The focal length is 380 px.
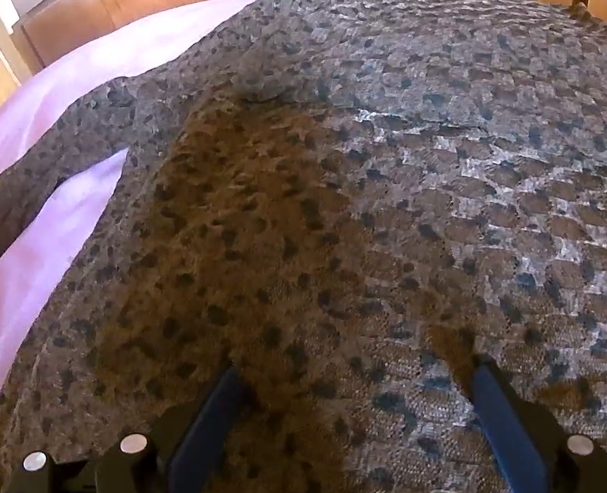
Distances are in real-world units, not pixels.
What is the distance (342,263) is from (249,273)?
3.3 cm

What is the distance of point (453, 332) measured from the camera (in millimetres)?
108

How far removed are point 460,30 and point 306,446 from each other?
0.213m

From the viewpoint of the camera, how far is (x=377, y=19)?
199 millimetres

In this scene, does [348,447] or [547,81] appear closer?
[348,447]

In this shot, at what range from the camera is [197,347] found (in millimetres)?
120

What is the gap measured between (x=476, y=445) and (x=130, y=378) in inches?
4.43

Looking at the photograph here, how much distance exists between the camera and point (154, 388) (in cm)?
11.3

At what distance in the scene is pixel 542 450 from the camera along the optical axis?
59mm

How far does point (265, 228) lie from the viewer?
0.467 ft

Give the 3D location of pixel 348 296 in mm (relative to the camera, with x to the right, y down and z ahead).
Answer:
(15, 16, 123)

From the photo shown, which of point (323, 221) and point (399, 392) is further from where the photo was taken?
point (323, 221)

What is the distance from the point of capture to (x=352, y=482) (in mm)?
89

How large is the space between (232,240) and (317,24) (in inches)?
6.12

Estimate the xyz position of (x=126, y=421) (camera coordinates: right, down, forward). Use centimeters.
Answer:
(-6.1, 5.6, 10.6)

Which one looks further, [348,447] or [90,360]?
[90,360]

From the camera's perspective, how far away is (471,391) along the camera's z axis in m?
0.095
